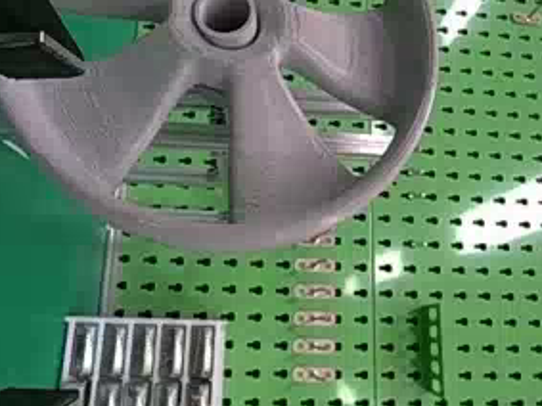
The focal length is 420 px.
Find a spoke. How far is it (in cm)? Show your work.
Position in the image: (87, 119)
Endpoints: (24, 139), (184, 93)
Apparent span = √((184 − 24)² + (139 − 93)²) = 166 px
Real span ≈ 9.6 cm
Distance from the camera = focal length × real span / apparent span = 420 × 9.6 / 166 = 24.3 cm
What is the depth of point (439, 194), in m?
0.85
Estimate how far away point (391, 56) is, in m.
0.30
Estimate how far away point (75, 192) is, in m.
0.23
